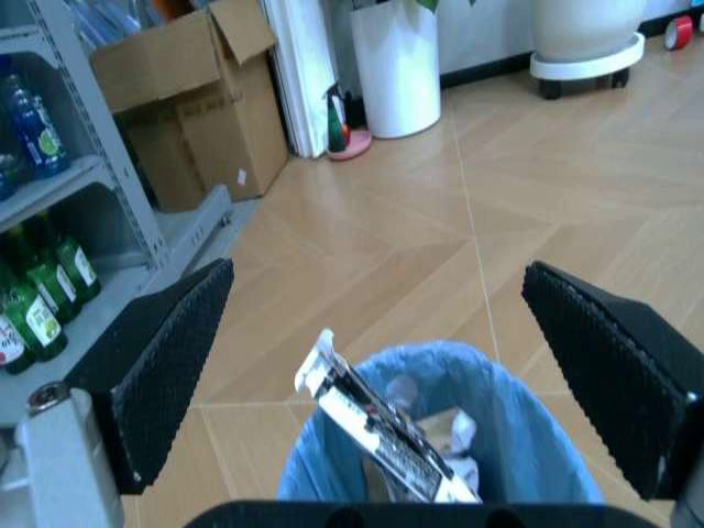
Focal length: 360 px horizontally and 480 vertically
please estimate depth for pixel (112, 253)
1.049 metres
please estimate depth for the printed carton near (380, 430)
0.322 metres
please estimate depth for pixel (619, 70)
1.349 metres
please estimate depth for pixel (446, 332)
0.721 metres
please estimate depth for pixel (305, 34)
1.471 metres
